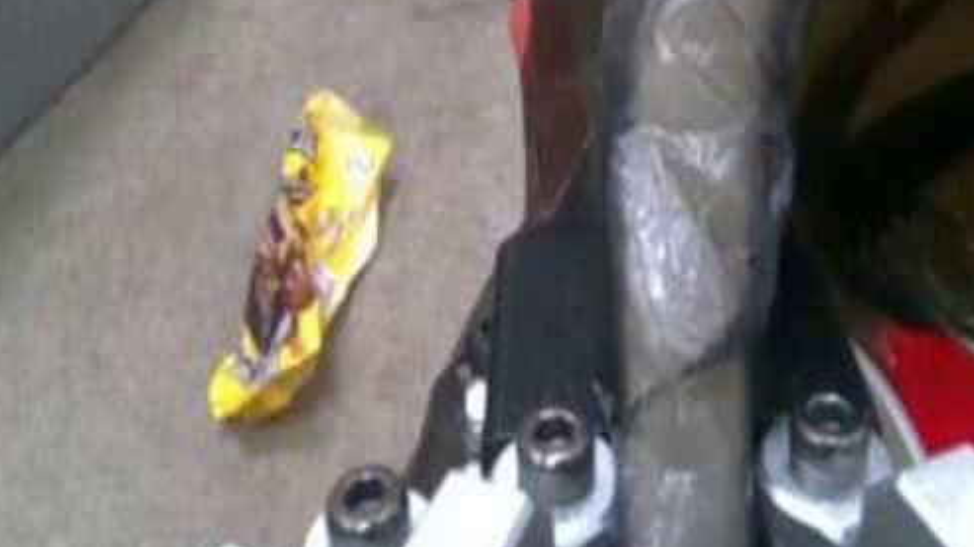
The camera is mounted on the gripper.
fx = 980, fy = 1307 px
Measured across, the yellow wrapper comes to 6.4 cm.
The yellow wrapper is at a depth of 62.0 cm.
